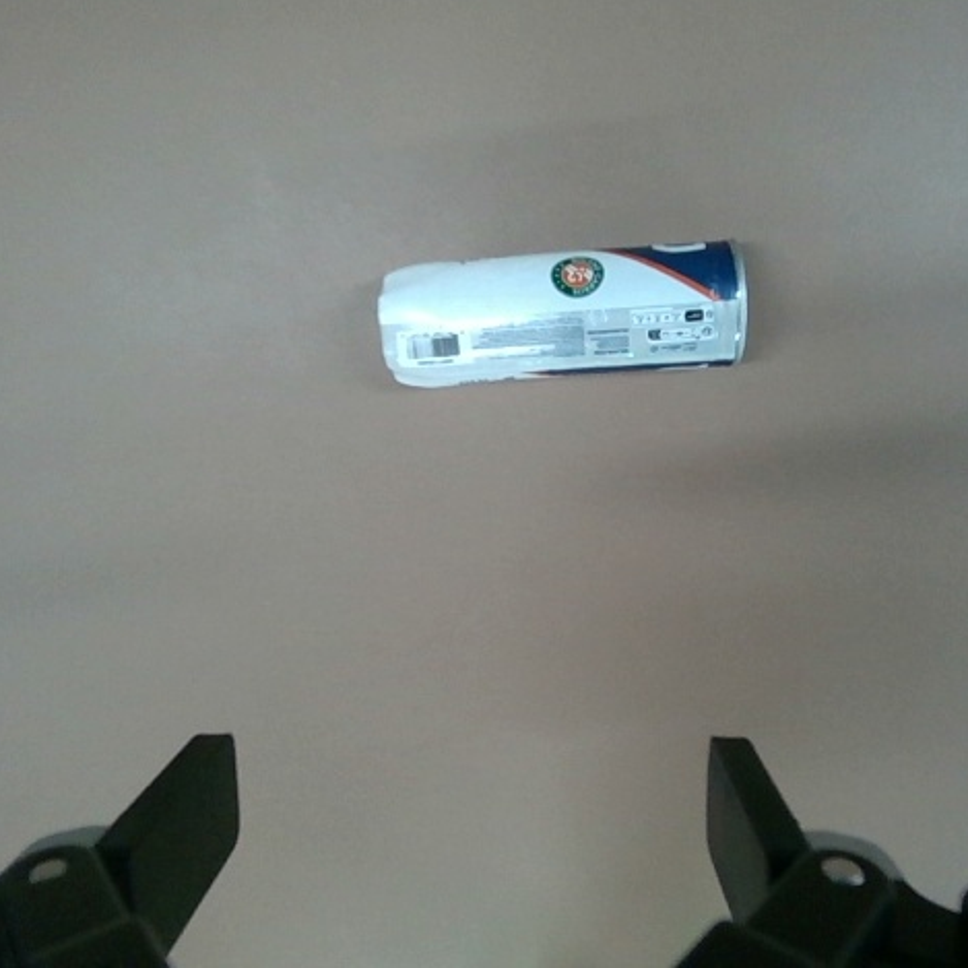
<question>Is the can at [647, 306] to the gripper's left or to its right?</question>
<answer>right</answer>
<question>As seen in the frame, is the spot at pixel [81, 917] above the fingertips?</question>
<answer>no</answer>
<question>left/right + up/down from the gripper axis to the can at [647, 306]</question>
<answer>right: 3.1 in, up: 5.3 in</answer>
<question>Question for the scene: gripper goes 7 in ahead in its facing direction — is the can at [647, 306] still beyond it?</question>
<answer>yes</answer>
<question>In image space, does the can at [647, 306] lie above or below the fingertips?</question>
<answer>above</answer>
